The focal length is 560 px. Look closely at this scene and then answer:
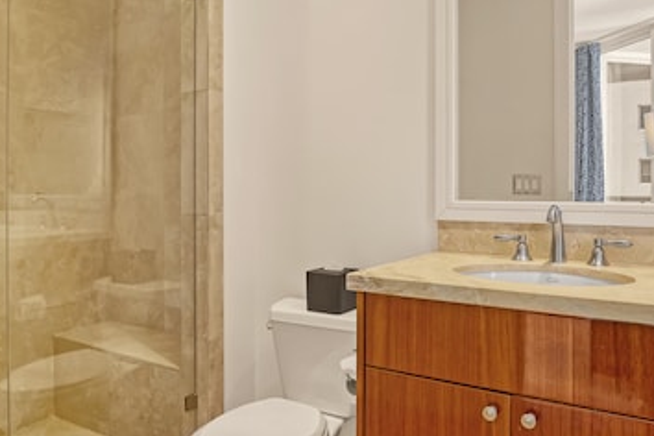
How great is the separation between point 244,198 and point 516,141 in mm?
1056

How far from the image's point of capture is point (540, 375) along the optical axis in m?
1.17

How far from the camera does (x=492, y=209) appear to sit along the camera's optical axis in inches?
70.2

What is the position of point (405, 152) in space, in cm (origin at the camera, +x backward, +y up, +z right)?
(-193, 23, 27)

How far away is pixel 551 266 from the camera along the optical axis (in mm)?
1600

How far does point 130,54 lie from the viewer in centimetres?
229

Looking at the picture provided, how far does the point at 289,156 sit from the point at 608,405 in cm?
141

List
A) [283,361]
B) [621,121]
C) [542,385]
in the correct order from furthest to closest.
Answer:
[283,361], [621,121], [542,385]

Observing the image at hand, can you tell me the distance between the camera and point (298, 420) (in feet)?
5.35

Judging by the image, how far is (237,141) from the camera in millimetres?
2227

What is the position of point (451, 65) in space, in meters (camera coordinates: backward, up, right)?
(-1.82, 0.50, 0.40)

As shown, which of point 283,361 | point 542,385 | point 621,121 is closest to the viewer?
point 542,385

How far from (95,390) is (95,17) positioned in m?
1.52

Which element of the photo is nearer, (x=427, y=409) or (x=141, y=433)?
(x=427, y=409)

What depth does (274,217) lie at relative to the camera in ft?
7.36

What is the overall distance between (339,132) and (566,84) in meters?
0.77

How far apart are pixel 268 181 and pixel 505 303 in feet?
4.15

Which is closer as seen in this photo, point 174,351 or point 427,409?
point 427,409

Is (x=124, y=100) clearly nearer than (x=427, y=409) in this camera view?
No

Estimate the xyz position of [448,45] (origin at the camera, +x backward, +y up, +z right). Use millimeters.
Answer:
(-1822, 568, 393)

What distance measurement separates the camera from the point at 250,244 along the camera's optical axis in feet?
7.47

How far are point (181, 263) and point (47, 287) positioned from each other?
0.54 metres

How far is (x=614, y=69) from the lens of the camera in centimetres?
162
